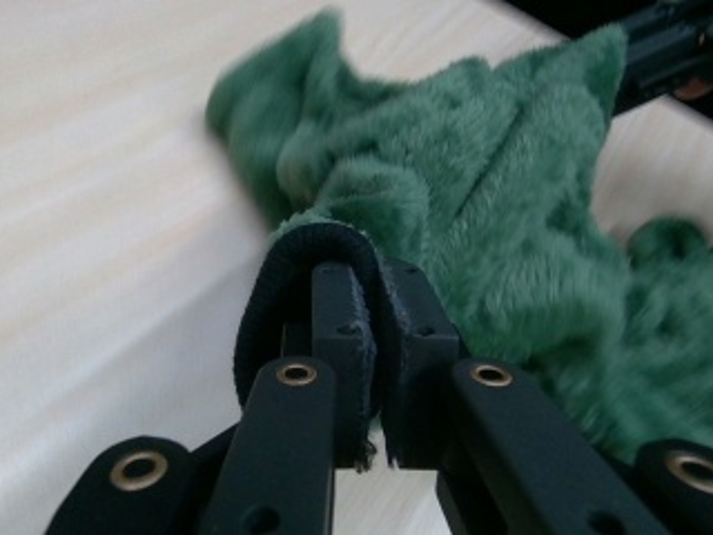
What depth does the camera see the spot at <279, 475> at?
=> 2.1 in
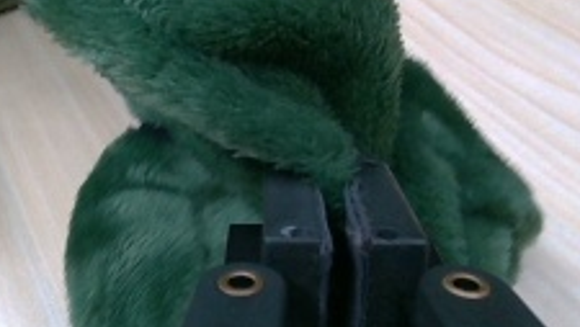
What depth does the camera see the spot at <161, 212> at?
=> 4.9 in
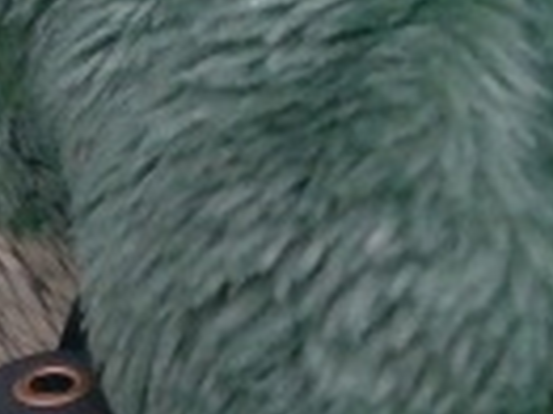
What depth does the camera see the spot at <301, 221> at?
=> 2.6 in
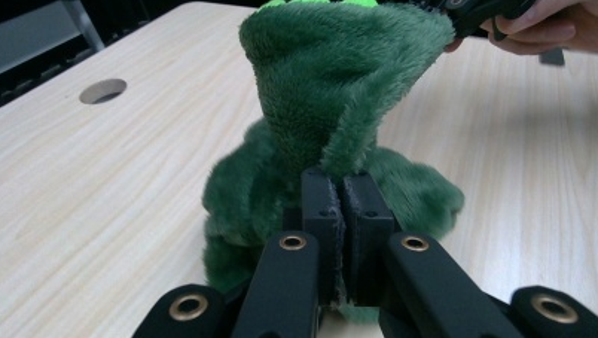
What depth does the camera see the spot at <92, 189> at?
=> 10.1 in
